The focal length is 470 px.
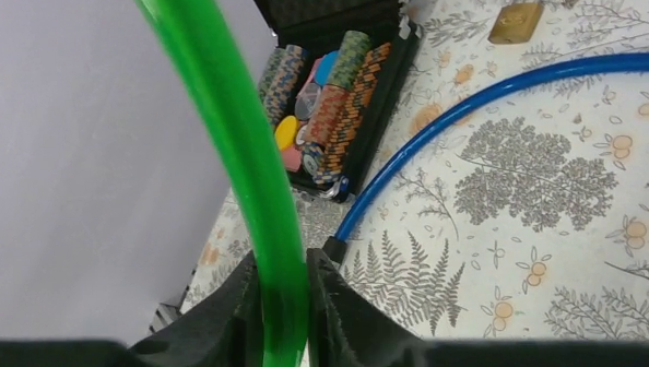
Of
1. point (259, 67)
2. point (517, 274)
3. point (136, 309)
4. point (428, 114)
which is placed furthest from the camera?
point (259, 67)

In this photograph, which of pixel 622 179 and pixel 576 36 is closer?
pixel 622 179

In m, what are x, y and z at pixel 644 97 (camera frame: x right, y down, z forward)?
(0.202, -0.054, 0.317)

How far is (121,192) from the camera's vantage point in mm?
762

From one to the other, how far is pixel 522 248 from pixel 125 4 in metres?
0.680

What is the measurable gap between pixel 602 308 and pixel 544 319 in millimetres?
35

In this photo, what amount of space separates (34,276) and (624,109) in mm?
781

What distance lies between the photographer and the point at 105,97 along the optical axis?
0.730m

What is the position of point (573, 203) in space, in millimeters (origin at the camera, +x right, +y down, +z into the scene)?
(164, 14, 325)

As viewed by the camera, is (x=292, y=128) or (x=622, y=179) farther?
(x=292, y=128)

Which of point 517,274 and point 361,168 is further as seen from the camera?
point 361,168

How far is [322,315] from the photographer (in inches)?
3.70

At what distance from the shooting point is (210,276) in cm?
70.1

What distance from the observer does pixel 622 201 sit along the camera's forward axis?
11.91 inches

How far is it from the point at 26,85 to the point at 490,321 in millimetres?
691

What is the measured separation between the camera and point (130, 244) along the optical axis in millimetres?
781

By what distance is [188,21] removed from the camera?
0.078 meters

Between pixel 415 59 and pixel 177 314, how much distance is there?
0.555m

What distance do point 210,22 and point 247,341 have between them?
0.054 m

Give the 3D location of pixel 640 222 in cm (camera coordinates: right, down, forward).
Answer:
(18.5, 2.3, 29.0)

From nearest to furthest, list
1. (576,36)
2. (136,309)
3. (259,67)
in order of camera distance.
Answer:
(576,36), (136,309), (259,67)

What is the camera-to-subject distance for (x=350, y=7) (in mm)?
581

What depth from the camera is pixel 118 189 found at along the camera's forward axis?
0.759m
